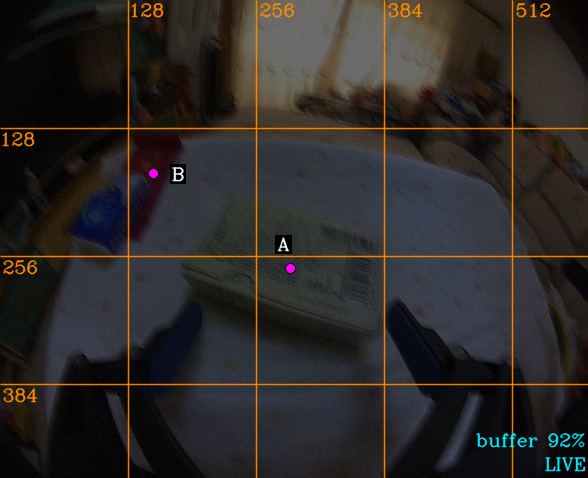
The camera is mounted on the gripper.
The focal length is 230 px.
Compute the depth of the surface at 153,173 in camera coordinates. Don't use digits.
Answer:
Nineteen centimetres
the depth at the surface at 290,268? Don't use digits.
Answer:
Thirteen centimetres
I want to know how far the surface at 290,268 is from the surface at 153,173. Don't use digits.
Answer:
Eighteen centimetres
